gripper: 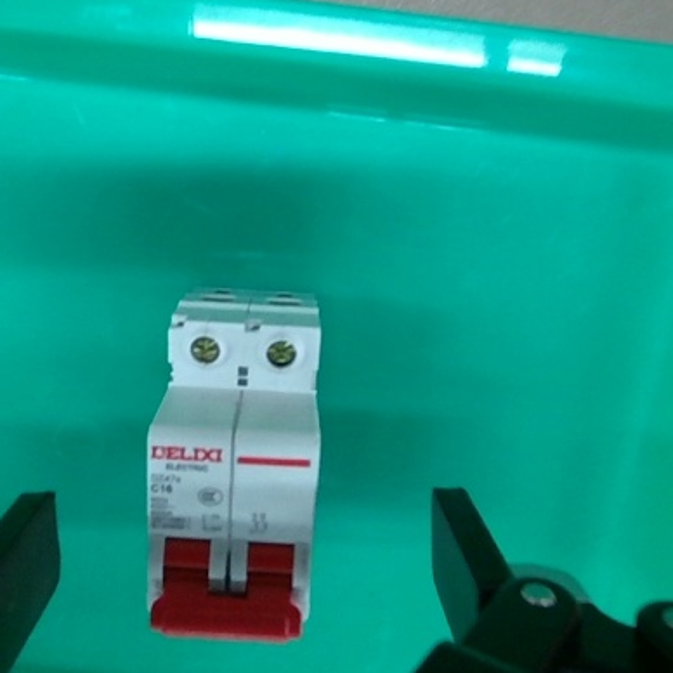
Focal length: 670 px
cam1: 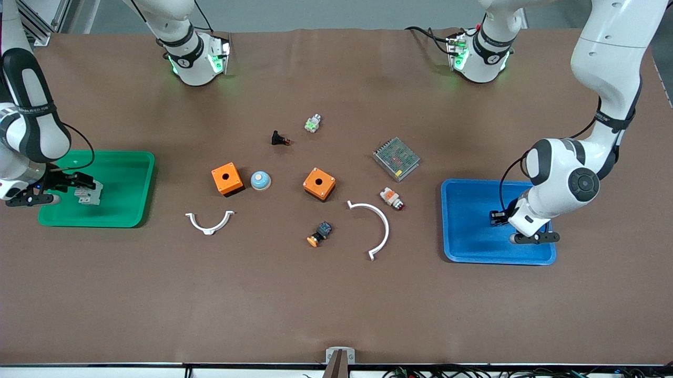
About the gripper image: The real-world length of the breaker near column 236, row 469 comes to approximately 8 cm.
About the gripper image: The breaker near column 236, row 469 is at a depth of 14 cm.
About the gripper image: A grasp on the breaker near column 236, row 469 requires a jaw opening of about 4 cm.
